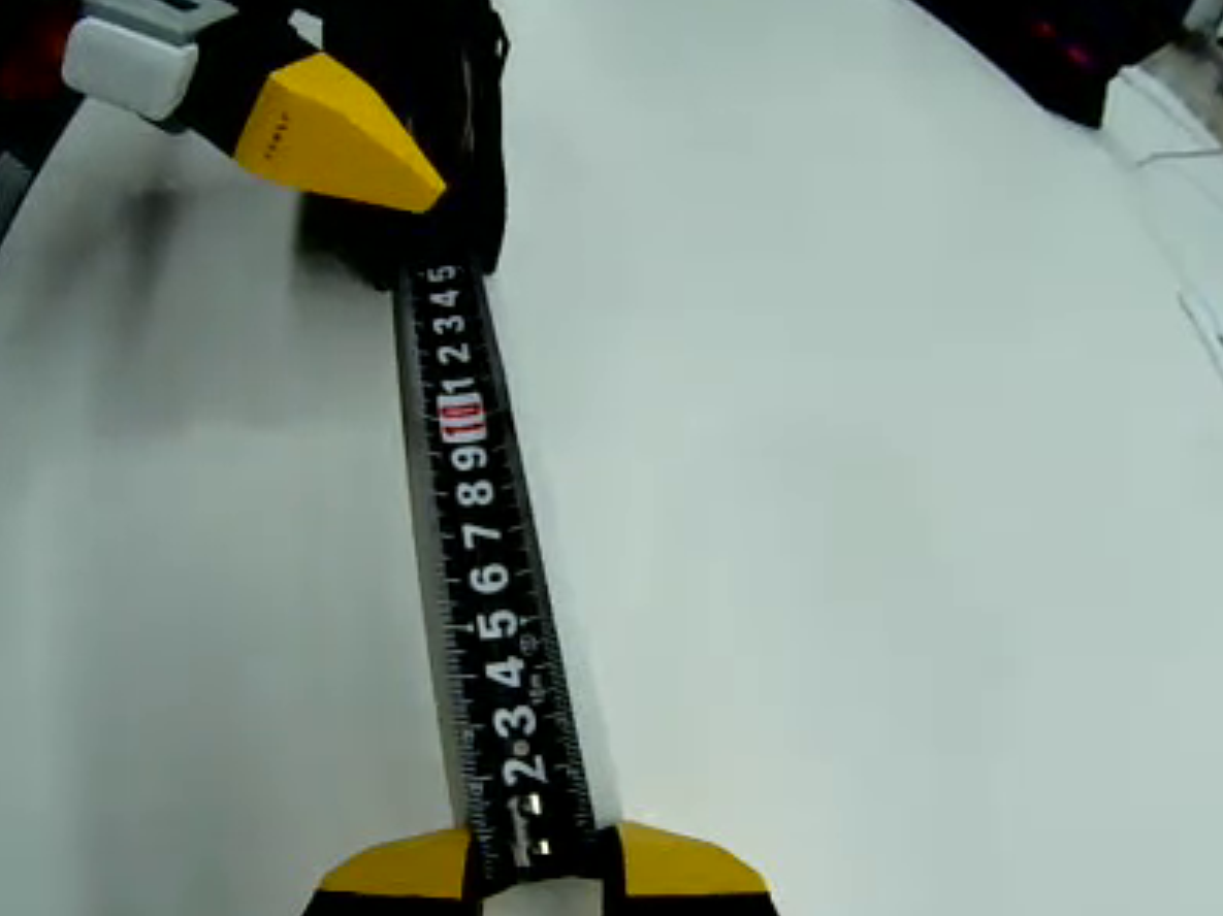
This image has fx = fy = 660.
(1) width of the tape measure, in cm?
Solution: 2.4
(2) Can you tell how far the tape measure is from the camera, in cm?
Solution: 11.9
